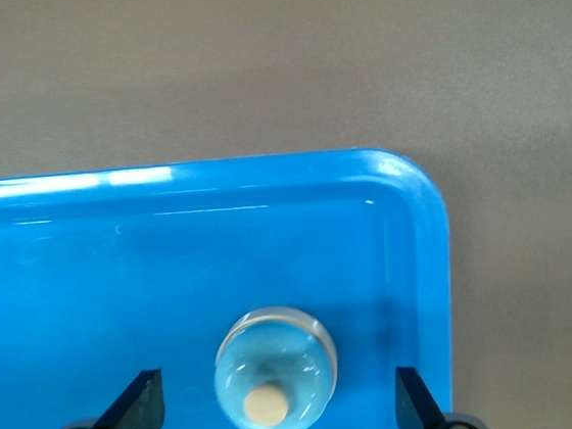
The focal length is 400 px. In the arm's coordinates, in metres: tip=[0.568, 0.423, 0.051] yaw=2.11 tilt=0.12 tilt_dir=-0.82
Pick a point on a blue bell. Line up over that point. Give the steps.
Blue bell: pixel (275, 371)
Where the gripper would land: (286, 352)
Offset right in the picture ≈ -0.005 m
Offset up in the picture ≈ -0.008 m
Picture right, in the arm's axes = (cos(yaw), sin(yaw)) = (cos(2.11), sin(2.11)) = (-0.513, 0.858)
Picture up, in the arm's axes = (-sin(yaw), cos(yaw)) = (-0.858, -0.513)
Move = offset right × picture right + offset up × picture up = -0.005 × (-0.513, 0.858) + (-0.008) × (-0.858, -0.513) = (0.009, 0.000) m
Target = tip + move = (0.568, 0.423) + (0.009, 0.000) = (0.577, 0.423) m
Length of the move = √(0.009² + 0.000²) = 0.009 m
Lined up already (within 0.02 m)? 0.009 < 0.02, so yes
